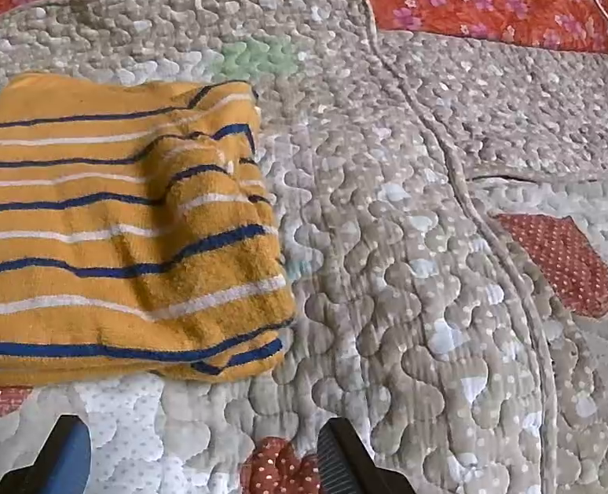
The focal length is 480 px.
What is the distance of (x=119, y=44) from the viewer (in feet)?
1.415

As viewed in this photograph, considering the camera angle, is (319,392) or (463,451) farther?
(319,392)

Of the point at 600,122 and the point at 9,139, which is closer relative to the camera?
the point at 9,139

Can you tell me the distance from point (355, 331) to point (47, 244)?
148 millimetres

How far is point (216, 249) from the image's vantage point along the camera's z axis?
0.599 feet

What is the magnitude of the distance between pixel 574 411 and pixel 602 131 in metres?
0.354

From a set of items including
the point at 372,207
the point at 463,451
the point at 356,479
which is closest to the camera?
the point at 356,479

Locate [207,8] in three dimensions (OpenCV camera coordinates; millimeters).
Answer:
(-84, -238, 431)

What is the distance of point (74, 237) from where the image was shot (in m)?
0.205

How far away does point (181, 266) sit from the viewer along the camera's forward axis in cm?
18.4

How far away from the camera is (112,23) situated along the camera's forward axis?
1.376 ft

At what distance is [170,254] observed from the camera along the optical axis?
19.4 centimetres

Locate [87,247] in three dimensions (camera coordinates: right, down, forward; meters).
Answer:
(-0.097, -0.001, 0.202)

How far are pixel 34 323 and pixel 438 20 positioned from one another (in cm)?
49.6

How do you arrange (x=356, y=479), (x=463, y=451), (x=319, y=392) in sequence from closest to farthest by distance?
1. (x=356, y=479)
2. (x=463, y=451)
3. (x=319, y=392)

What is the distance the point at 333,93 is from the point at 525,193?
17.5cm

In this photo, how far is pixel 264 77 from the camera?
419mm

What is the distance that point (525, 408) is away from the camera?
0.613ft

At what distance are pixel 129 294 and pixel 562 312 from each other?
21.2cm

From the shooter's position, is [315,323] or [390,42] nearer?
[315,323]

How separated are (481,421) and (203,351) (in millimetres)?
120

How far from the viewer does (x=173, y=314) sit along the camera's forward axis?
0.183 meters

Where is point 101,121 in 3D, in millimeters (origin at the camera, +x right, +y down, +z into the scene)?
(-120, -79, 270)
